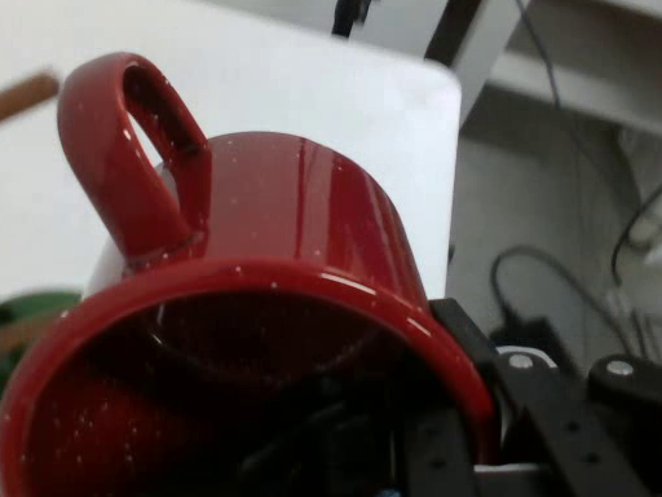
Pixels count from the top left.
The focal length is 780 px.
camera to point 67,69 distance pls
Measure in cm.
It's 61.9 cm away.

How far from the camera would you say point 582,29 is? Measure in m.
The camera is 1.333 m from point 582,29.

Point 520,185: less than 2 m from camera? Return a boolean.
True

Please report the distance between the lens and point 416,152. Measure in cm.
Approximately 65.4 cm.

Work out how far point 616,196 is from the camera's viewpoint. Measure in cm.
Its depth is about 147.1 cm.

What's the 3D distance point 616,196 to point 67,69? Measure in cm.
My estimate is 112.5 cm.

